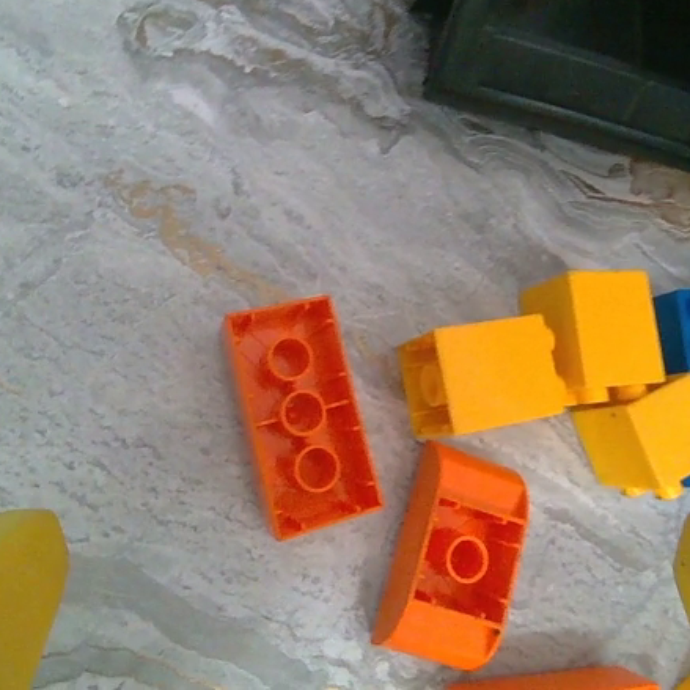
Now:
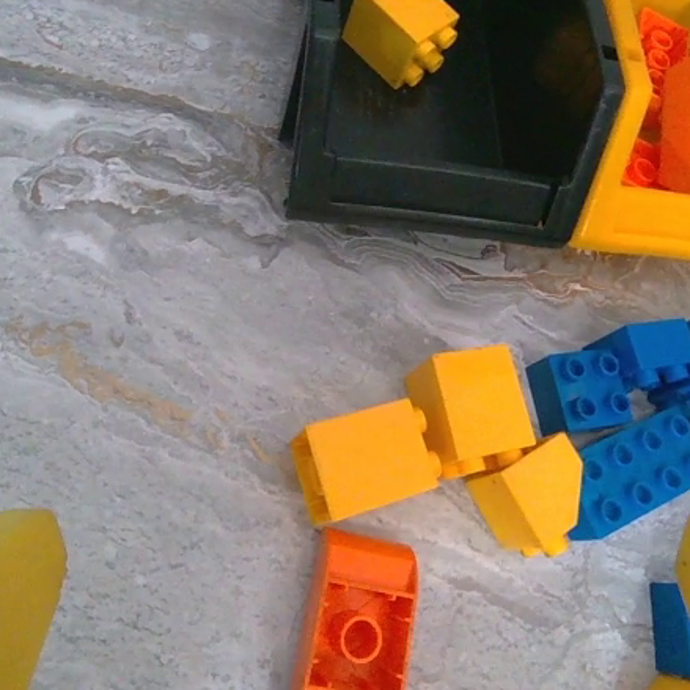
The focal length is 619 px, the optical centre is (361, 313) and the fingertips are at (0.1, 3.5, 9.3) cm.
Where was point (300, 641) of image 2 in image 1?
[396, 552]
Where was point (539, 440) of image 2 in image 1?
[667, 378]
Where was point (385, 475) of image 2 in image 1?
[513, 393]
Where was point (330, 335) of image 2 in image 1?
[446, 237]
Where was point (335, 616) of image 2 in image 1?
[443, 533]
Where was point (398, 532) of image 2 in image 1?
[499, 454]
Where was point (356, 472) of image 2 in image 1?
[483, 386]
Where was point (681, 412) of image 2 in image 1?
out of view
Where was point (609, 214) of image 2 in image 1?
out of view
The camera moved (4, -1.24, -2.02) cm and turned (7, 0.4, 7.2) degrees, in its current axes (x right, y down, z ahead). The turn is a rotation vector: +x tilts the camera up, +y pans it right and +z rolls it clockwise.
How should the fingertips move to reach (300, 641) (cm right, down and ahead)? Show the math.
In image 1: (396, 552)
Lens distortion: small
With the camera's turn undone = (396, 552) rotated by (-7, -0.4, -7.2) degrees = (430, 637)
Parallax in x = 430 - 300 = 130 px
Pixels from centre = 430 - 361 = 69 px
Depth = (focal length × move right - pixels from centre × move ahead) / parallax = (619 × 4 - 69 × (-2.02)) / 130 = (2476 - (-139.38)) / 130 = 2615.38 / 130 = 20.1 cm
Right of the camera = (x - centre x) × depth / focal length = (300 - 361) × 20.1 / 619 = -2.0 cm
Down from the camera = (y - centre y) × depth / focal length = (641 - 313) × 20.1 / 619 = 10.7 cm
Offset = (right, down, depth) - fingertips = (-2.0, 10.7, 20.1) - (0.1, 3.5, 9.3) = (-2.1, 7.2, 10.8) cm
Between the fingers? no
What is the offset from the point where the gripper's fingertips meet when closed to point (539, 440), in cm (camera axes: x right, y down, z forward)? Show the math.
In image 1: (667, 378)
Lens distortion: small
With the camera's turn undone = (667, 378) rotated by (-7, -0.4, -7.2) degrees = (677, 416)
Parallax in x = 677 - 539 = 138 px
Pixels from centre = 677 - 361 = 316 px
Depth = (focal length × move right - pixels from centre × move ahead) / parallax = (619 × 4 - 316 × (-2.02)) / 138 = (2476 - (-638.32)) / 138 = 3114.32 / 138 = 22.6 cm
Right of the camera = (x - centre x) × depth / focal length = (539 - 361) × 22.6 / 619 = 6.5 cm
Down from the camera = (y - centre y) × depth / focal length = (440 - 313) × 22.6 / 619 = 4.6 cm
Offset = (right, down, depth) - fingertips = (6.5, 4.6, 22.6) - (0.1, 3.5, 9.3) = (6.4, 1.1, 13.3) cm
Between the fingers? no
